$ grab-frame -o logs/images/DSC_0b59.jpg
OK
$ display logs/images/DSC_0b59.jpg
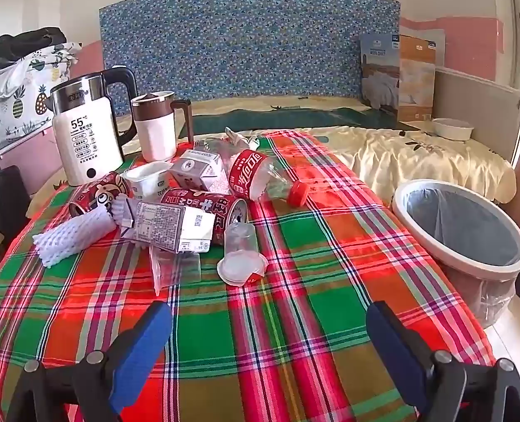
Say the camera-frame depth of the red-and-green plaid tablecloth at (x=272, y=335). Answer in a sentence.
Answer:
In camera coordinates, the red-and-green plaid tablecloth at (x=272, y=335) has a depth of 17.1 cm.
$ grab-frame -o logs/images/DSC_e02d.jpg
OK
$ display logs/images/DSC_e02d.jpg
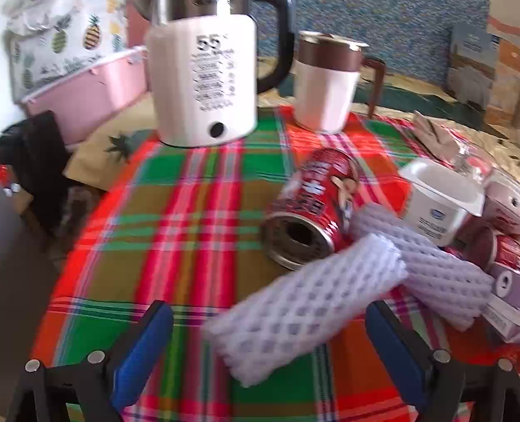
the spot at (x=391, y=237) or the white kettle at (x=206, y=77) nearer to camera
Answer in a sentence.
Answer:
Comparing the spot at (x=391, y=237) and the white kettle at (x=206, y=77), the smaller distance from the camera belongs to the spot at (x=391, y=237).
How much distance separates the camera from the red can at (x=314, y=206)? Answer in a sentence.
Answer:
From where the picture was taken, the red can at (x=314, y=206) is about 13.9 cm away.
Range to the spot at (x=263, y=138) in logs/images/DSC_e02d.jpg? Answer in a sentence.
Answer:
The camera's distance to the spot at (x=263, y=138) in logs/images/DSC_e02d.jpg comes out to 30.8 cm.
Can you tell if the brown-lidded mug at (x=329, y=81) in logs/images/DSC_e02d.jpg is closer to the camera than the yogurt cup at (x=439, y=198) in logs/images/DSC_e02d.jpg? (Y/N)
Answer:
N
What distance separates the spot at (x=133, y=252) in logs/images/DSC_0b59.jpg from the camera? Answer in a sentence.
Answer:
The camera's distance to the spot at (x=133, y=252) in logs/images/DSC_0b59.jpg comes out to 25.6 cm.
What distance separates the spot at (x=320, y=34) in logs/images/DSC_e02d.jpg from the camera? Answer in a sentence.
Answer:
Measured from the camera, the spot at (x=320, y=34) in logs/images/DSC_e02d.jpg is 26.3 cm away.
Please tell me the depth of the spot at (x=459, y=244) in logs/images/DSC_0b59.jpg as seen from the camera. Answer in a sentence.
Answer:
The camera sees the spot at (x=459, y=244) in logs/images/DSC_0b59.jpg at a depth of 37.4 cm.
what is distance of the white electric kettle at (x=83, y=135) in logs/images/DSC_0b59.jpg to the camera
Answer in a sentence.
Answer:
The z-distance from the camera to the white electric kettle at (x=83, y=135) in logs/images/DSC_0b59.jpg is 39.4 cm.
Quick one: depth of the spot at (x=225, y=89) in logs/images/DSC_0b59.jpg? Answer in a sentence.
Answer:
From where the picture was taken, the spot at (x=225, y=89) in logs/images/DSC_0b59.jpg is about 146.3 cm away.
